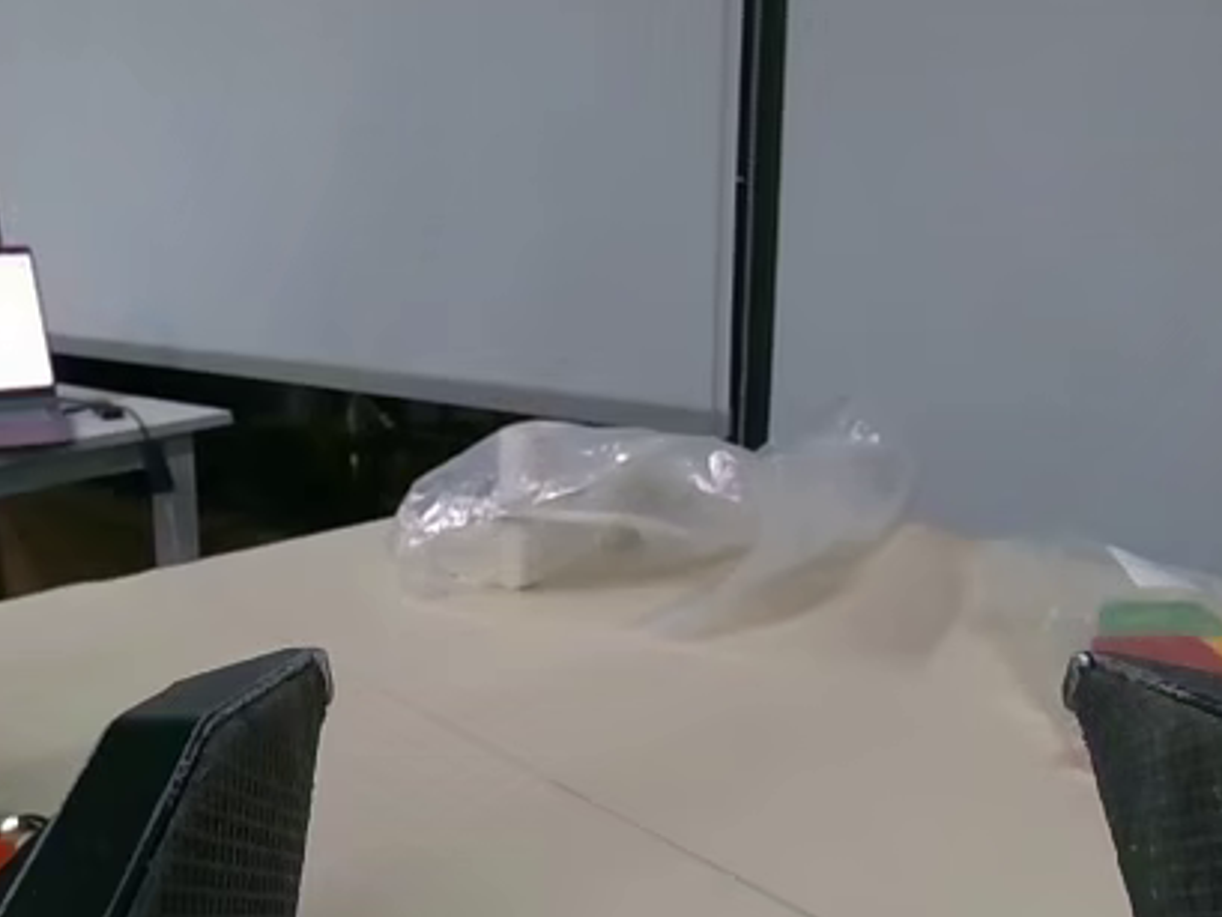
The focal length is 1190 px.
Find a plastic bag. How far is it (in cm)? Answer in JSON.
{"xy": [548, 503], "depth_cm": 58.6}
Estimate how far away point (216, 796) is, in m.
0.07
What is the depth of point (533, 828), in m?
0.38
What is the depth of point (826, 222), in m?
0.89
